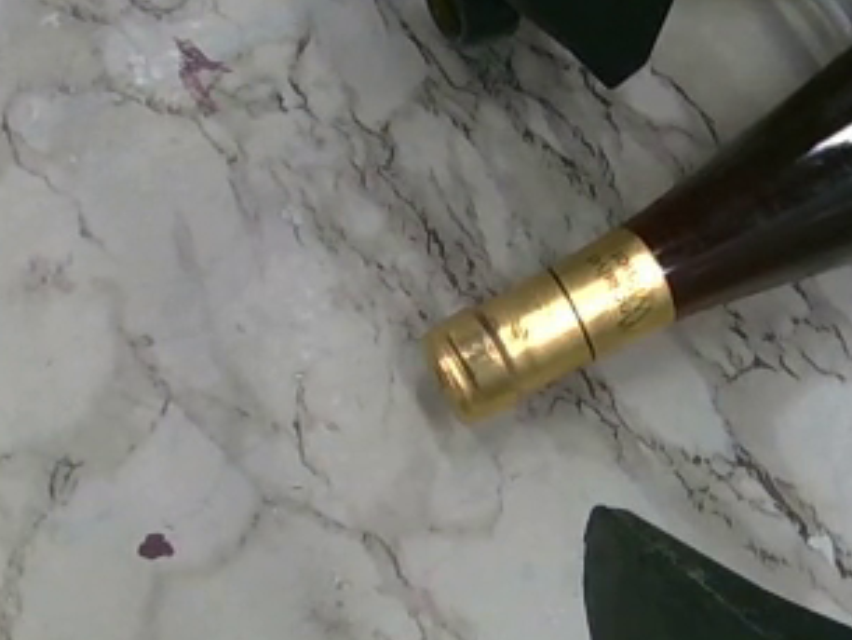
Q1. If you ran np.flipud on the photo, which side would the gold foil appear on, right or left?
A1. right

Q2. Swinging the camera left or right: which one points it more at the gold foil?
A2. right

